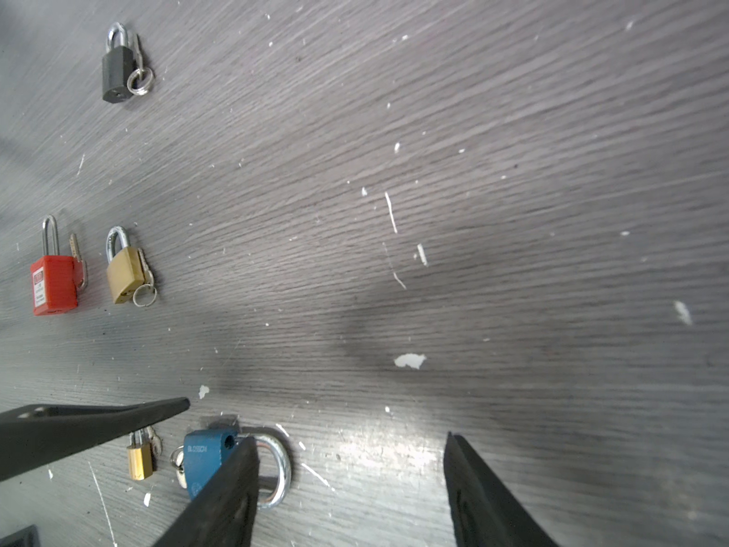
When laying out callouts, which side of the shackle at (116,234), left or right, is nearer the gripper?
Right
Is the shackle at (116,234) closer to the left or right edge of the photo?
Left
